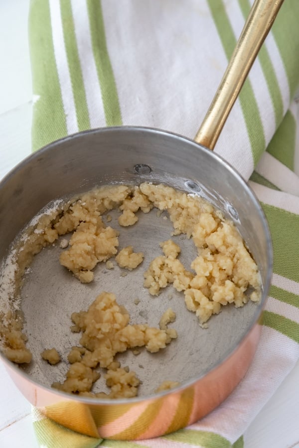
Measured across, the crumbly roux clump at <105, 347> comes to 2.1in.
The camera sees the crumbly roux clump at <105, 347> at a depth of 18.1in.
